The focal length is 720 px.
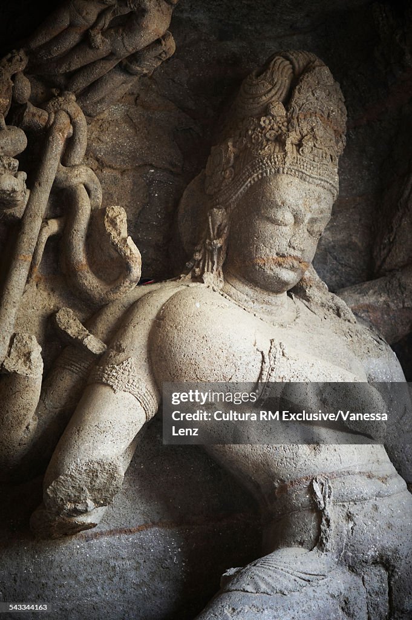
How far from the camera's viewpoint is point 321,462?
9.73 ft

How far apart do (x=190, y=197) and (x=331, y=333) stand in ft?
3.13

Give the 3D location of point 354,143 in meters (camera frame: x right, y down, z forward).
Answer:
(0.81, -0.91, 3.95)

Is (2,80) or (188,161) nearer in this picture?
(2,80)

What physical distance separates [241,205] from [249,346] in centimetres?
73

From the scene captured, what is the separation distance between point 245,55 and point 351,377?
5.93 feet

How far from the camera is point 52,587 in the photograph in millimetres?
2980

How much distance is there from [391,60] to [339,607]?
2609mm

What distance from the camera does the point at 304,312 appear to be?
11.5 feet

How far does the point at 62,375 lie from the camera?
309 centimetres

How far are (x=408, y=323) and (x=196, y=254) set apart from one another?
1.22 meters

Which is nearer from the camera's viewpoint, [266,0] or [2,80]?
[2,80]

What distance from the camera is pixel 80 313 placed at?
3.25m

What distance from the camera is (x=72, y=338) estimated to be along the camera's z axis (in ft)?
10.00

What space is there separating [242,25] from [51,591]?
2.86 m

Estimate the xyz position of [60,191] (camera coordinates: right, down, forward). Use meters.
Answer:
(-0.65, -0.53, 3.22)

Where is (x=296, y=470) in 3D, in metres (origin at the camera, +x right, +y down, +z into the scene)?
(0.37, 0.66, 2.96)

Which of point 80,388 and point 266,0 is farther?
point 266,0

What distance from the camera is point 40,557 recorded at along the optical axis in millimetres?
2988

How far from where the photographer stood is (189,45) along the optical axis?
3707 mm

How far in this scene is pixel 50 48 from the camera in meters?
3.04
